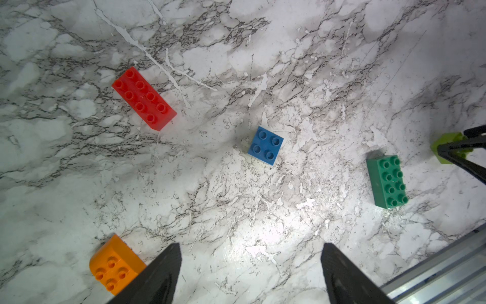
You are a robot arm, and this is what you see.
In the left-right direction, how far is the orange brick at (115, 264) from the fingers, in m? left: 0.14 m
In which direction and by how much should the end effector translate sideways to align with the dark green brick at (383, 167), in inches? right: 7 in
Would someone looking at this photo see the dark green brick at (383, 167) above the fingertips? yes
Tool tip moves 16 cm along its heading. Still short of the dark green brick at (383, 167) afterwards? no
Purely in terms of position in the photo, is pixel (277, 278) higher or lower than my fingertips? lower
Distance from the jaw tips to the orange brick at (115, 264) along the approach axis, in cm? 5 cm
